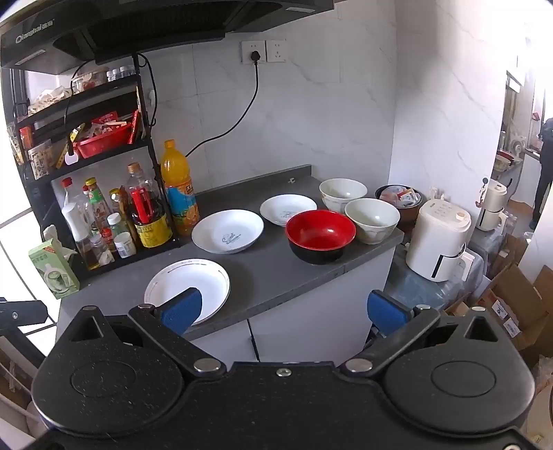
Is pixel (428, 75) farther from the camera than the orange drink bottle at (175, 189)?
yes
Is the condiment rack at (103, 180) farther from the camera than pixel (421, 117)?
no
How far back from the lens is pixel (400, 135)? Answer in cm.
122.6 centimeters
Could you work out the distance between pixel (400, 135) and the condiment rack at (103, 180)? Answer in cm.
138.5 centimeters
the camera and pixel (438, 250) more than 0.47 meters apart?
yes
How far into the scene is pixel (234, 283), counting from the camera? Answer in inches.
23.1 inches
